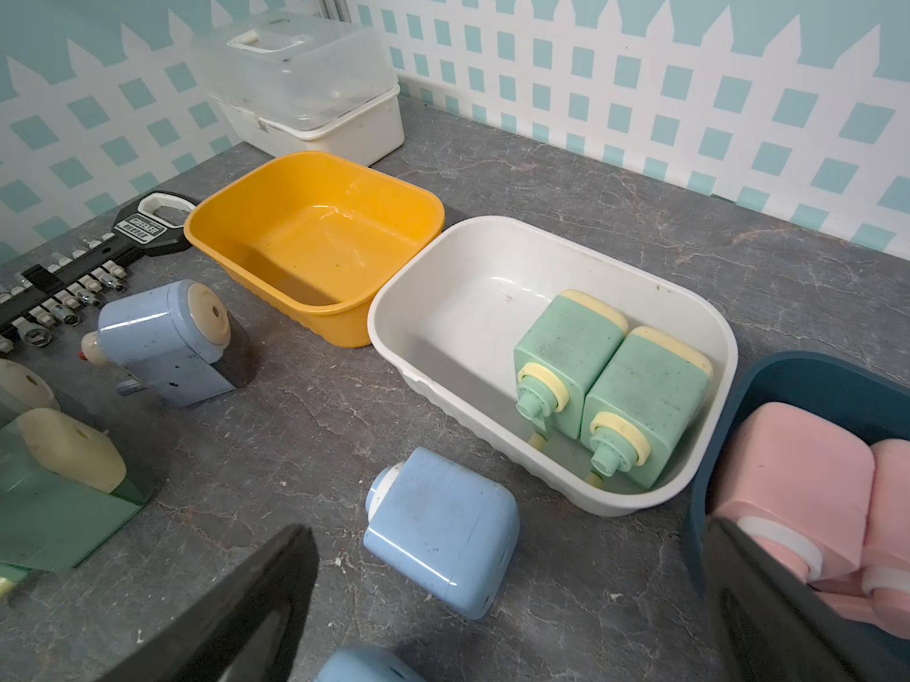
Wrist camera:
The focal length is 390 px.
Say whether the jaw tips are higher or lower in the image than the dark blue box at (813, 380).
lower
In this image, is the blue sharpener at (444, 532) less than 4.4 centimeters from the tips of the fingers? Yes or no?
no
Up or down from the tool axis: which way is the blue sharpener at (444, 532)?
down
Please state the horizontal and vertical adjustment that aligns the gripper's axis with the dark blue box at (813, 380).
right 20.2 centimeters, then down 5.3 centimeters
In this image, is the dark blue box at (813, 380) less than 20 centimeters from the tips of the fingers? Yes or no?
no
